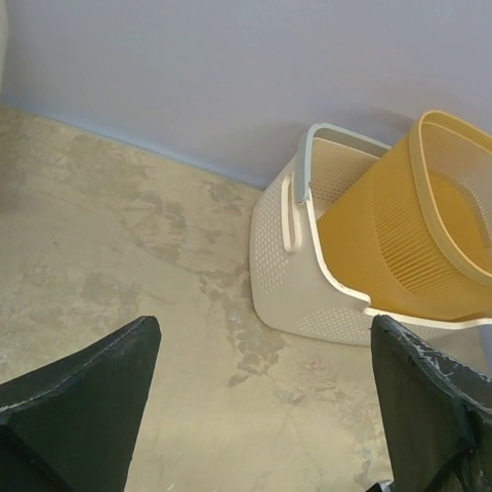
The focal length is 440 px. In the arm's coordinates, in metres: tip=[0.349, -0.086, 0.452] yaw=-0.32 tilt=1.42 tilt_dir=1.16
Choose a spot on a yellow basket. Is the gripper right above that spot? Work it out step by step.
Yellow basket: at (438, 236)
Where the gripper would land: (67, 456)
Error right in the image ≈ 0.283 m
Error up in the image ≈ 0.208 m
Image right, in the arm's axes = (cos(yaw), sin(yaw)) = (cos(-0.32), sin(-0.32)) = (0.949, -0.315)
Image up, in the arm's axes = (-sin(yaw), cos(yaw)) = (0.315, 0.949)
Move = error right × image right + error up × image up = 0.283 × (0.949, -0.315) + 0.208 × (0.315, 0.949) = (0.334, 0.108) m
New position = tip + move = (0.349, -0.086) + (0.334, 0.108) = (0.683, 0.022) m
Length of the move = √(0.334² + 0.108²) = 0.351 m
Lined up (within 0.02 m)? 0.351 ≥ 0.02, so no
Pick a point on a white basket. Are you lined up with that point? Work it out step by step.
White basket: at (305, 304)
Where the gripper would land: (67, 456)
Error right in the image ≈ 0.231 m
Error up in the image ≈ 0.185 m
Image right, in the arm's axes = (cos(yaw), sin(yaw)) = (cos(-0.32), sin(-0.32)) = (0.949, -0.315)
Image up, in the arm's axes = (-sin(yaw), cos(yaw)) = (0.315, 0.949)
Move = error right × image right + error up × image up = 0.231 × (0.949, -0.315) + 0.185 × (0.315, 0.949) = (0.277, 0.103) m
New position = tip + move = (0.349, -0.086) + (0.277, 0.103) = (0.626, 0.017) m
Length of the move = √(0.277² + 0.103²) = 0.296 m
Lined up (within 0.02 m)? 0.296 ≥ 0.02, so no
